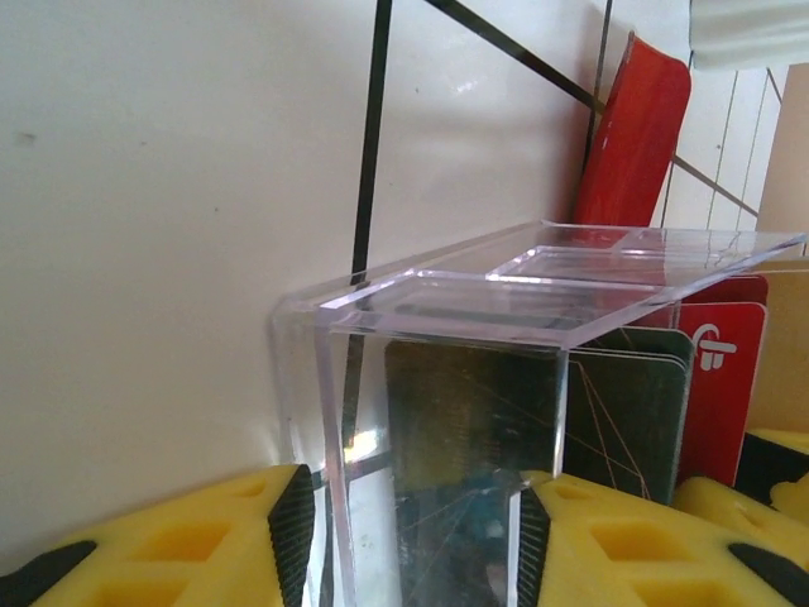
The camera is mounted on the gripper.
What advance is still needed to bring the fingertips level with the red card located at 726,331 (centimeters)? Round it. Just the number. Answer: 2
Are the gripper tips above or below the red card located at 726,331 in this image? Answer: below
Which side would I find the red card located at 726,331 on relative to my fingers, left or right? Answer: right
